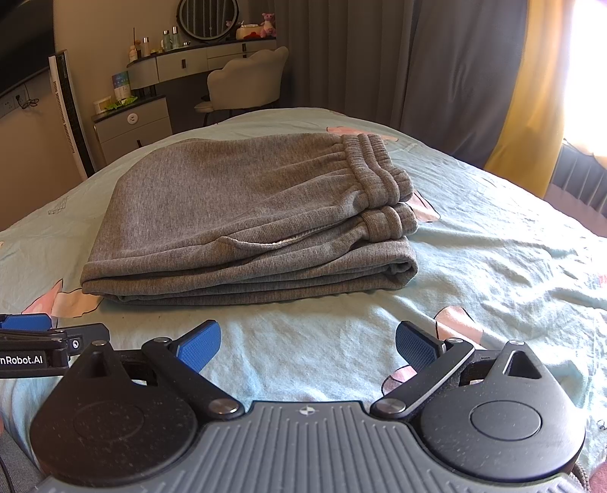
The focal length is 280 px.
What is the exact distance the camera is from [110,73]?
106.4 cm

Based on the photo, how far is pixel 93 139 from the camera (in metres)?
1.119

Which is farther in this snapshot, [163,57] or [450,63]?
[163,57]

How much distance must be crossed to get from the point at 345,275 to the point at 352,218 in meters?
0.054

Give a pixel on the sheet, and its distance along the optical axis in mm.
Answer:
(493, 266), 278 mm

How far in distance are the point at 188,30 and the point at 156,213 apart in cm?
173.3

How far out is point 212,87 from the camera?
118.1 centimetres

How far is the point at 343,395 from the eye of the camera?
19.1cm

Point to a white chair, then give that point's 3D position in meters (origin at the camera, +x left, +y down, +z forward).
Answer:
(247,83), at (0.311, -0.863, 1.213)

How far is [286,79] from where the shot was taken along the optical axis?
1.504 meters

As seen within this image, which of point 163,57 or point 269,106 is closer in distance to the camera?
point 163,57

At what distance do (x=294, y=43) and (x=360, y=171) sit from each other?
1559 mm

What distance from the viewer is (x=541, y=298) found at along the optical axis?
0.240 meters

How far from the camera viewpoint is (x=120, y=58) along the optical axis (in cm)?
104.8

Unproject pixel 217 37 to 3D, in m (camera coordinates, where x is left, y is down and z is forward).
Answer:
(0.602, -1.436, 1.382)

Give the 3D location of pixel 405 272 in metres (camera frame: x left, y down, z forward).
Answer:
(-0.093, 0.017, 0.262)

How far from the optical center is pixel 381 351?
215mm

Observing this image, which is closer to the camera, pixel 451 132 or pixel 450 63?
pixel 450 63

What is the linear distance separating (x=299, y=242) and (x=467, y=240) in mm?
214

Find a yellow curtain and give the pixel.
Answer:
(531, 95)
